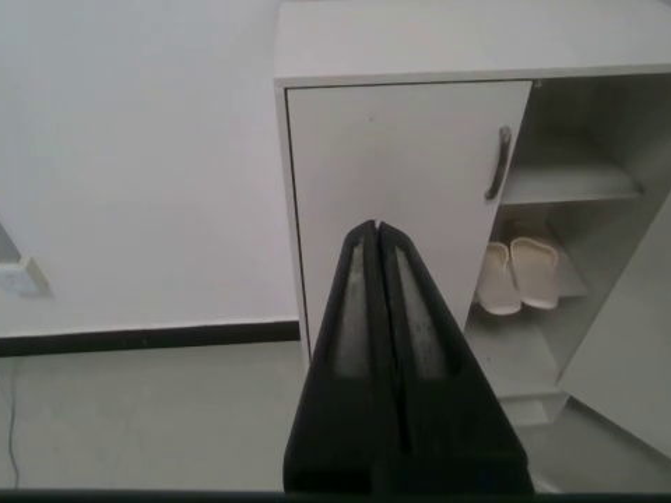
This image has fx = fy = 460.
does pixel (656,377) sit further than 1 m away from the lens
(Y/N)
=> N.
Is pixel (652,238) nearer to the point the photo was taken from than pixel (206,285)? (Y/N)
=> Y.
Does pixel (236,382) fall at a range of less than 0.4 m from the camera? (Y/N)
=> N.
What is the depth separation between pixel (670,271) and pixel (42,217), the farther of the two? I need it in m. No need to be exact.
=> Around 0.20 m.
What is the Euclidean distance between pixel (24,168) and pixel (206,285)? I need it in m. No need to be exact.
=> Around 0.35 m.
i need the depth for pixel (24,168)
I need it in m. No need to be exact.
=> Around 0.70 m.
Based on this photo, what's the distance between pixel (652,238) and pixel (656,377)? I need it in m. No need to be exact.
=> Around 0.23 m.
